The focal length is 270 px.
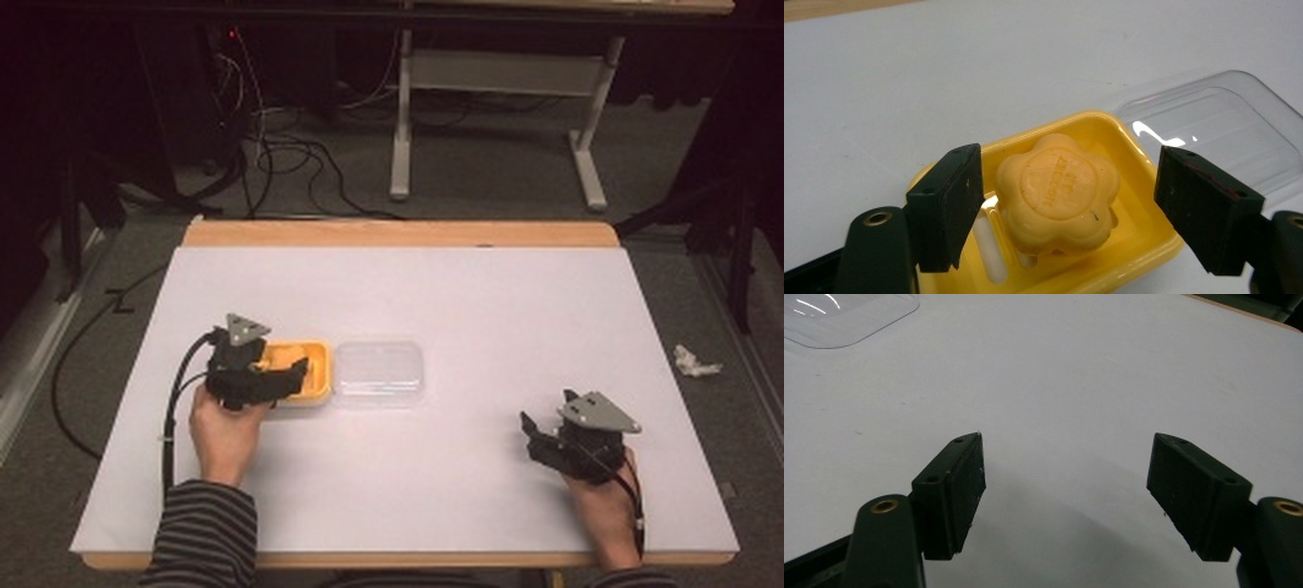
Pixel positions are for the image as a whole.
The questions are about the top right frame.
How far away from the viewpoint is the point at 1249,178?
0.900 ft

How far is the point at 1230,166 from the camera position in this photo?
0.28 m

